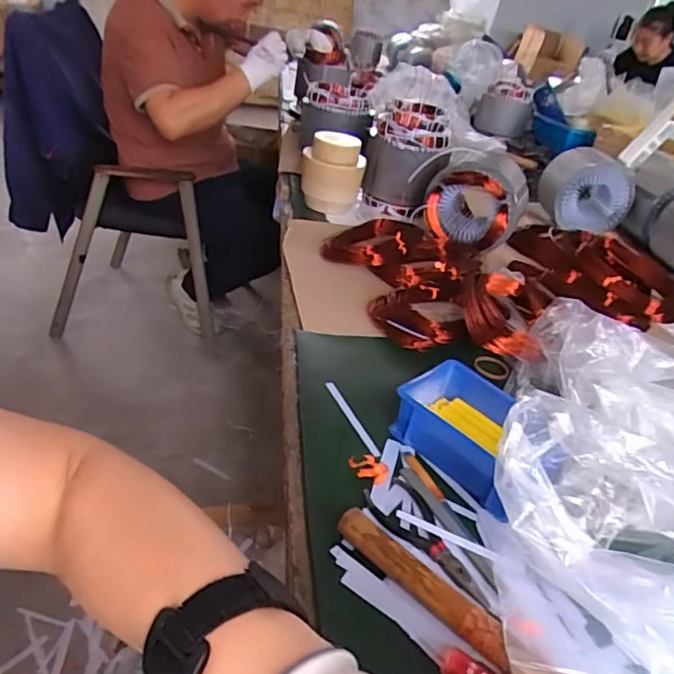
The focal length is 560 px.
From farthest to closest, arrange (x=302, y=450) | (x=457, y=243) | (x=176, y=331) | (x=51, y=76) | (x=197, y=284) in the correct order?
(x=176, y=331) → (x=197, y=284) → (x=51, y=76) → (x=457, y=243) → (x=302, y=450)

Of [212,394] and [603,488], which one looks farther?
[212,394]

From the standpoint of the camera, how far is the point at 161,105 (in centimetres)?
141.6

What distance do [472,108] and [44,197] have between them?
4.704 feet

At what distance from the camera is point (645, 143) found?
123.6 cm

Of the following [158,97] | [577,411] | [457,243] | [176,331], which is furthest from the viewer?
[176,331]

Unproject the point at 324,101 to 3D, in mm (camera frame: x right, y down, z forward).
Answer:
(-27, -520, 1232)

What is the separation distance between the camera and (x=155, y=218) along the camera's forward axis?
1745 millimetres

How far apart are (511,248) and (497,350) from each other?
42.6 centimetres

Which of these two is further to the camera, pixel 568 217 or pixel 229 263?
pixel 229 263

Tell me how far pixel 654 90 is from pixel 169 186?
1.661 meters

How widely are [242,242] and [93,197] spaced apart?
19.74 inches

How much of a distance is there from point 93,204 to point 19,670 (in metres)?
1.260

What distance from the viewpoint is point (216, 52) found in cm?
162.3

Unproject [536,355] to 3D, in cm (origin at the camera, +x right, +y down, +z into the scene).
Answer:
(24.1, 2.3, 67.6)

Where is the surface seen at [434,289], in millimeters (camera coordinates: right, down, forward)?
(143, -69, 817)

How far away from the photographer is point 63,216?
2.038m

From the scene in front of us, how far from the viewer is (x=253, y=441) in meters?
1.658

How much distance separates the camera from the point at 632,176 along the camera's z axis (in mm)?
1304

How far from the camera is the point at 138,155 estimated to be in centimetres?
165.3

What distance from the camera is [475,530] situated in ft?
1.595

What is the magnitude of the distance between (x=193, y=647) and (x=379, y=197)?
101.2 cm
